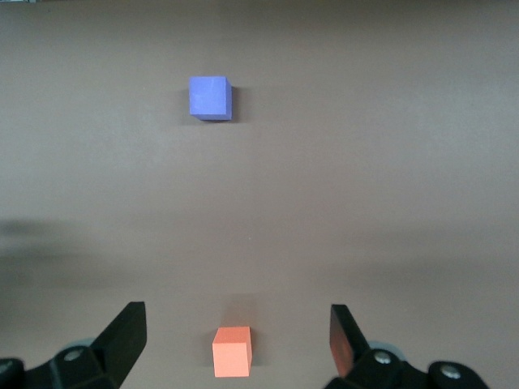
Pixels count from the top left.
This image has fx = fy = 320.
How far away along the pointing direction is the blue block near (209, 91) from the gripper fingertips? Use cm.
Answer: 36.7 cm or so.
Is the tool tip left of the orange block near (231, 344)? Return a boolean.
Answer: false
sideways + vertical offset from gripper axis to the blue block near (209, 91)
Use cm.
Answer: The alignment correction needed for the blue block near (209, 91) in the gripper frame is 7.0 cm to the left and 18.8 cm up.
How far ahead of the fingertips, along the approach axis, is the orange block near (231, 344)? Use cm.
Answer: It's 36.1 cm.
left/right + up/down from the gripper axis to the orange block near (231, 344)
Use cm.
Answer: It's 3.9 cm to the left and 24.5 cm down in the gripper's frame.
